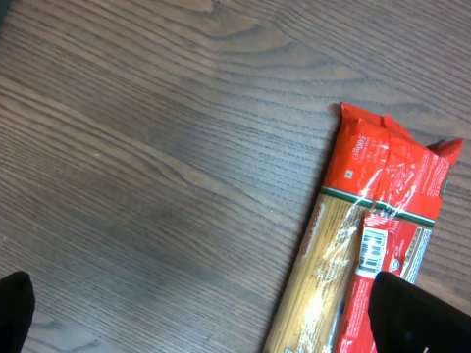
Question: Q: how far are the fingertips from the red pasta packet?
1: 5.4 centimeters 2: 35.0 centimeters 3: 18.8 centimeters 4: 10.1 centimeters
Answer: 3

